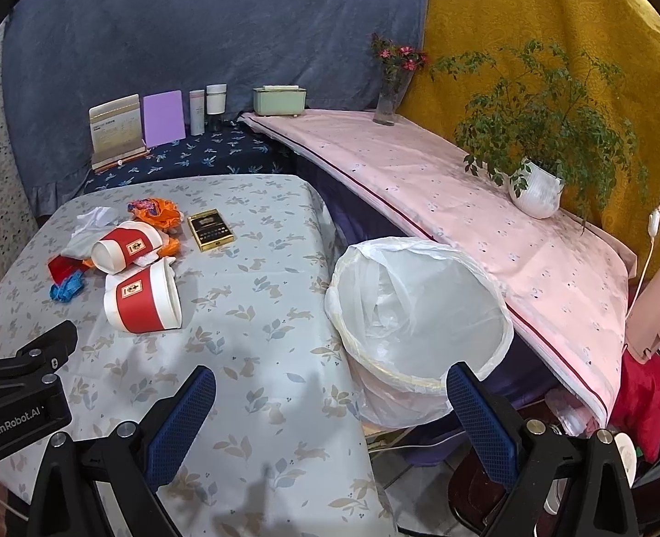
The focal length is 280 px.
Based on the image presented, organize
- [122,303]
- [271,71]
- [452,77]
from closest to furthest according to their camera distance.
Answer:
1. [122,303]
2. [452,77]
3. [271,71]

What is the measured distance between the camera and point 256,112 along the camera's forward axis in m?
0.99

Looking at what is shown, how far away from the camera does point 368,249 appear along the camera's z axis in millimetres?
404

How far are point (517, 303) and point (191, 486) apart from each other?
450mm

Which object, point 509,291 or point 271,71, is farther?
point 271,71

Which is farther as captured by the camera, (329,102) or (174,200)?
(329,102)

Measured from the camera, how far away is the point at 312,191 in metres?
0.65

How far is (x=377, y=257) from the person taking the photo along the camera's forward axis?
411 mm

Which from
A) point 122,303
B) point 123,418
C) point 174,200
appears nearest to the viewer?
point 123,418

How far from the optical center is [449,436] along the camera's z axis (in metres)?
0.61

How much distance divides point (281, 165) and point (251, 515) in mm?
964

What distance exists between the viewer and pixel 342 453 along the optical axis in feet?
0.69

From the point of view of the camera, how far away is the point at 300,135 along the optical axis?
29.20 inches

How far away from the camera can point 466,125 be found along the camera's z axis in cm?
65.4

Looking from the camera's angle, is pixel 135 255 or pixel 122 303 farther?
pixel 135 255

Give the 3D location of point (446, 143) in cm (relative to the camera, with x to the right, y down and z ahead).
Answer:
(47.7, -52.5, 103.7)

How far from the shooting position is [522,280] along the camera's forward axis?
38.3cm

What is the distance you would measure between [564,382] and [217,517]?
435 mm

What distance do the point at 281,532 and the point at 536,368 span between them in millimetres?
557

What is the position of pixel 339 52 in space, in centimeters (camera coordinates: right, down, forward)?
(4.0, -95.0, 98.7)

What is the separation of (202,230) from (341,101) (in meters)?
1.10

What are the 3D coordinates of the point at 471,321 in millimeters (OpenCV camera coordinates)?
(224, 81, 407)

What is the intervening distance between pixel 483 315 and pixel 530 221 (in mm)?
405
